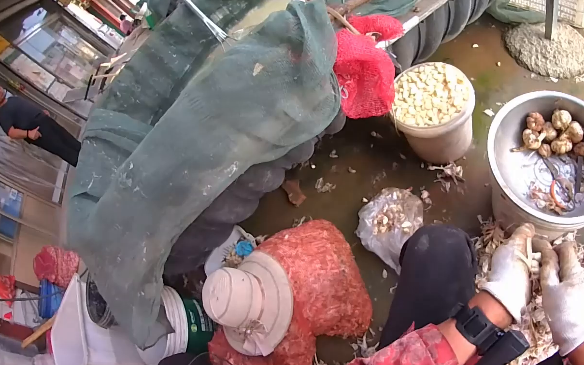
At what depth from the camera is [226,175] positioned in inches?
26.06

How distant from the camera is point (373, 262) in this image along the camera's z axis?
944 millimetres

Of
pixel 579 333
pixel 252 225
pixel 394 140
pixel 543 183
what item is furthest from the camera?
pixel 252 225

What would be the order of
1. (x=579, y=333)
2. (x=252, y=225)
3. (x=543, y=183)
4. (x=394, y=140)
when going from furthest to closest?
(x=252, y=225) → (x=394, y=140) → (x=543, y=183) → (x=579, y=333)

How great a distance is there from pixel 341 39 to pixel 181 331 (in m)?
0.96

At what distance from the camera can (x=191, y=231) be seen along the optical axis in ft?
2.64

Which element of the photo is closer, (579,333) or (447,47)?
(579,333)

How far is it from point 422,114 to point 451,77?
5.99 inches

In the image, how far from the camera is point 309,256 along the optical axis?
0.83 m

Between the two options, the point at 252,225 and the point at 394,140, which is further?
the point at 252,225

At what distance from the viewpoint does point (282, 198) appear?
1236mm

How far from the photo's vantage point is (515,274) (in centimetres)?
25.9

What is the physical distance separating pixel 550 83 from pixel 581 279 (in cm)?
115.6

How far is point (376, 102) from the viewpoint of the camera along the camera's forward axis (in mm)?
637

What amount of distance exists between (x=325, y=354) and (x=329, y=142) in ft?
2.79

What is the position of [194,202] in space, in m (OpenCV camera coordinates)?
(-0.230, 0.043, 0.666)

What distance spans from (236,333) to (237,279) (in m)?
0.18

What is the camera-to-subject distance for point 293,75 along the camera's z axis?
0.56m

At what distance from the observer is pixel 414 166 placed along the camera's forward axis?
1.02 m

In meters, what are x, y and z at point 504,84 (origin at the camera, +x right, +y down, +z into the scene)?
(0.857, -0.444, 0.967)

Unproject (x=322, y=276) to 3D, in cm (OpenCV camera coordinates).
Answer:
(7.7, 25.9, 79.6)

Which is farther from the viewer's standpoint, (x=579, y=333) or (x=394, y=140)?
(x=394, y=140)

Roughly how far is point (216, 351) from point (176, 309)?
19.3 centimetres
